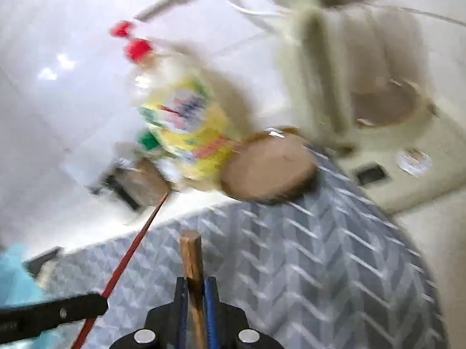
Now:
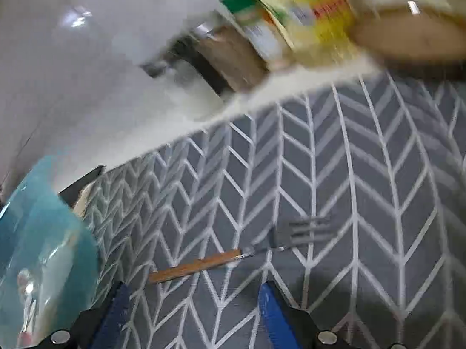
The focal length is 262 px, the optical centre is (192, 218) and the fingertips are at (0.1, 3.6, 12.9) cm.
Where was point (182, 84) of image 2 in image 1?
[112, 202]
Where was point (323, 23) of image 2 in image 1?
[203, 161]
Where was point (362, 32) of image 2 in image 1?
[230, 169]
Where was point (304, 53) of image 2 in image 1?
[194, 181]
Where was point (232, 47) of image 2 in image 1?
[145, 176]
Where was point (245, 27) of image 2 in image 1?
[155, 160]
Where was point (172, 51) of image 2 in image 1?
[105, 181]
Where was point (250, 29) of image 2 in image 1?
[158, 162]
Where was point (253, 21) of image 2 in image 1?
[159, 157]
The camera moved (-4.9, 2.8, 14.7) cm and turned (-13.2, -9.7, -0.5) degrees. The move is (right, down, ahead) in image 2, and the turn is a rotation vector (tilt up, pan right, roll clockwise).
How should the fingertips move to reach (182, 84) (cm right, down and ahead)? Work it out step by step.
In image 1: (112, 202)
Lens distortion: too large to triangulate
Depth ≈ 27.0 cm
Right of the camera ≈ -1.2 cm
Down from the camera ≈ -15.2 cm
From the fingertips = (right, down, depth) - fingertips = (-1.2, -15.2, 27.0) - (0.1, 3.6, 12.9) = (-1.3, -18.8, 14.1) cm
Between the fingers? no
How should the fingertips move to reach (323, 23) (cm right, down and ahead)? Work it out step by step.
In image 1: (203, 161)
Lens distortion: too large to triangulate
Depth ≈ 16.9 cm
Right of the camera ≈ 12.1 cm
Down from the camera ≈ -18.1 cm
From the fingertips = (right, down, depth) - fingertips = (12.1, -18.1, 16.9) - (0.1, 3.6, 12.9) = (12.0, -21.7, 4.0) cm
Between the fingers? no
